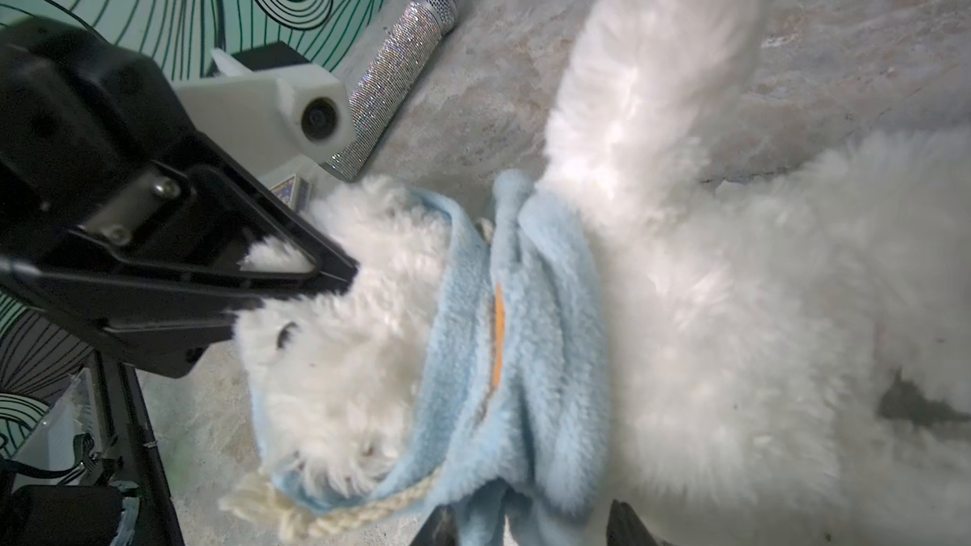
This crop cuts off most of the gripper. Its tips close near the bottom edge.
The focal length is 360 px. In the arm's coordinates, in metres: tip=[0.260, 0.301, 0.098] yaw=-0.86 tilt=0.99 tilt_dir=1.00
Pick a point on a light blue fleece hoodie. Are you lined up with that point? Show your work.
Light blue fleece hoodie: pixel (535, 344)
Spot straight below the gripper: (527, 522)
Error right in the picture ~ 0.011 m
Error up in the picture ~ 0.036 m
Picture right, in the arm's axes = (cos(yaw), sin(yaw)) = (cos(-0.86), sin(-0.86)) = (0.652, -0.758)
Picture up, in the arm's axes = (-sin(yaw), cos(yaw)) = (0.758, 0.652)
Move = error right * picture right + error up * picture up = 0.011 * (0.652, -0.758) + 0.036 * (0.758, 0.652) = (0.034, 0.015) m
New position = tip + move = (0.260, 0.301) + (0.034, 0.015) = (0.294, 0.316) m
Distance to move = sqrt(0.034**2 + 0.015**2) = 0.037 m
Lined up (within 0.02 m)? 0.037 >= 0.02, so no
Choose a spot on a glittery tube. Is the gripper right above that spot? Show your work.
Glittery tube: pixel (390, 83)
Spot straight below the gripper: (527, 522)
Error right in the picture ~ -0.175 m
Error up in the picture ~ 0.363 m
Picture right, in the arm's axes = (cos(yaw), sin(yaw)) = (cos(-0.86), sin(-0.86)) = (0.652, -0.758)
Picture up, in the arm's axes = (-sin(yaw), cos(yaw)) = (0.758, 0.652)
Move = error right * picture right + error up * picture up = -0.175 * (0.652, -0.758) + 0.363 * (0.758, 0.652) = (0.161, 0.369) m
New position = tip + move = (0.260, 0.301) + (0.161, 0.369) = (0.421, 0.670) m
Distance to move = sqrt(0.161**2 + 0.369**2) = 0.403 m
Lined up (within 0.02 m)? 0.403 >= 0.02, so no
